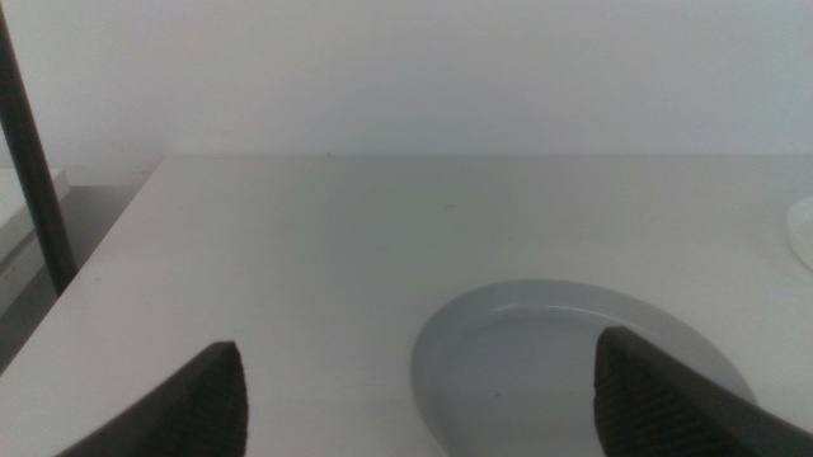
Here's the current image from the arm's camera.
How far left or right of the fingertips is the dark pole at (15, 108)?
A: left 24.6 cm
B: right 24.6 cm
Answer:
A: left 24.6 cm
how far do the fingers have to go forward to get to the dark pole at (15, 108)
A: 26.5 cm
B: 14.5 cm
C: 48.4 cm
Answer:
A: 26.5 cm
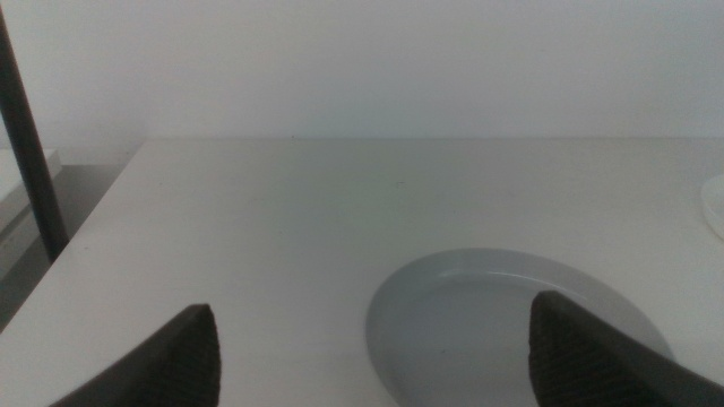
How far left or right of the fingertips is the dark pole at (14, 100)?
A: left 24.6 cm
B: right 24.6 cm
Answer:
A: left 24.6 cm
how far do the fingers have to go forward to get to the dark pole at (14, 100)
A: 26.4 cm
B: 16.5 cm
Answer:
A: 26.4 cm
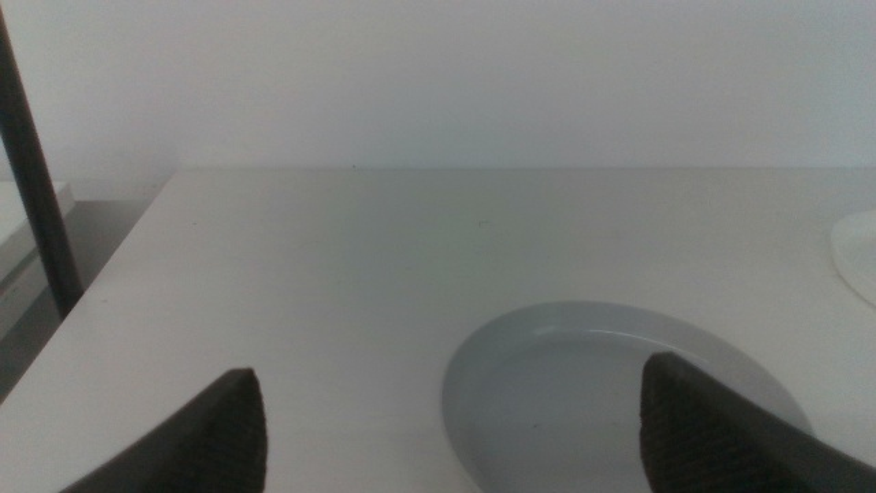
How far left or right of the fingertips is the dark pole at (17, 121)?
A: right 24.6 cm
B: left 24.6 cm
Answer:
B: left 24.6 cm
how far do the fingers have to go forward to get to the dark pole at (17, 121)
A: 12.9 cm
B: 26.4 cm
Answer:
B: 26.4 cm
